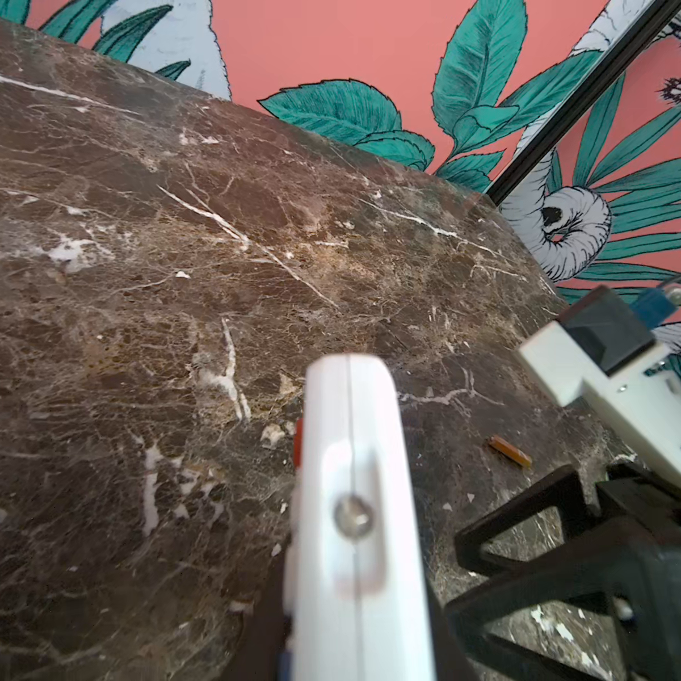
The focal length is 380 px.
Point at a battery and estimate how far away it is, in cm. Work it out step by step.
Pixel: (510, 452)
Opposite edges: (489, 438), (531, 464)
Size in pixels = √((531 − 489)² + (464 − 438)²) = 49 px
Real size ≈ 4.6 cm
Depth = focal length × real size ÷ size in pixels = 380 × 4.6 ÷ 49 = 35.7 cm
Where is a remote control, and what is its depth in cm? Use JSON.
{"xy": [357, 501], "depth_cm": 6.7}
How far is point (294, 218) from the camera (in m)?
0.378
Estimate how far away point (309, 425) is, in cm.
7.7
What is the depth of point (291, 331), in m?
0.291
